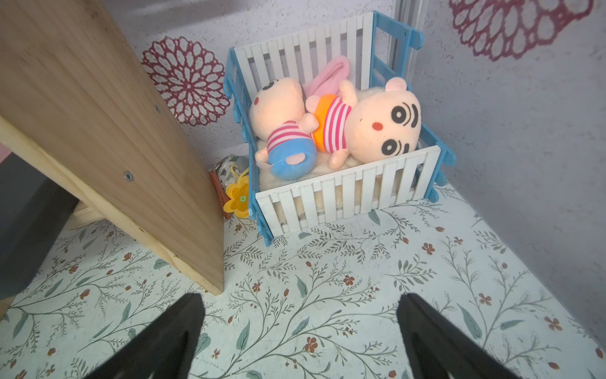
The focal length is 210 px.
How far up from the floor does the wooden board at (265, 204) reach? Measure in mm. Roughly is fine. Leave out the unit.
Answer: 95
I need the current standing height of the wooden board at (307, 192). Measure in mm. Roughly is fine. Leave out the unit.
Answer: 92
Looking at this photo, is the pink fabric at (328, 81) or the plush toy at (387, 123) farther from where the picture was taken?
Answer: pink fabric
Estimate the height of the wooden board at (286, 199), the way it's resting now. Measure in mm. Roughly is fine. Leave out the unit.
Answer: 93
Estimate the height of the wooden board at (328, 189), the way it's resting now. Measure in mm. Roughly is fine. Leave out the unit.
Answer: 93
